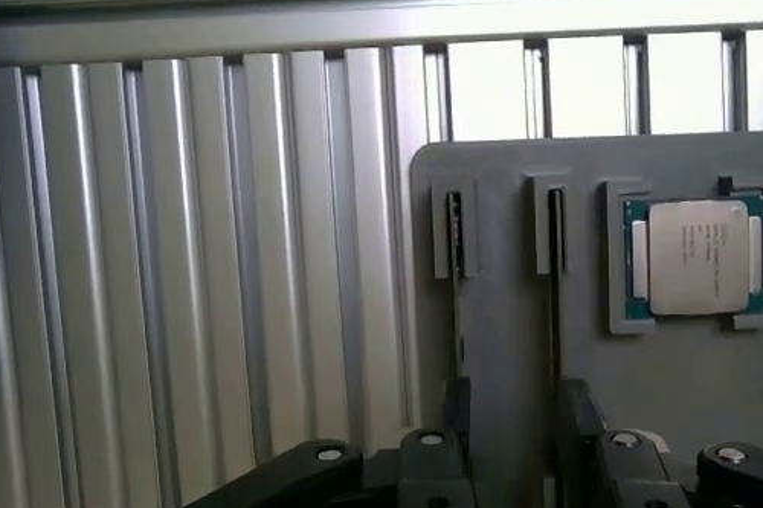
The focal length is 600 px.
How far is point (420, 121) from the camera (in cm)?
24.0
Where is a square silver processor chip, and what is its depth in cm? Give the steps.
Position in the image: (699, 237)
Edge pixels: (698, 202), (698, 313)
Size in pixels = 313 − 202 = 111 px
Physical size ≈ 4.2 cm
Depth = focal length × physical size / size in pixels = 600 × 4.2 / 111 = 22.7 cm
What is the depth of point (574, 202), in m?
0.235
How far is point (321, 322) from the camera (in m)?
0.242
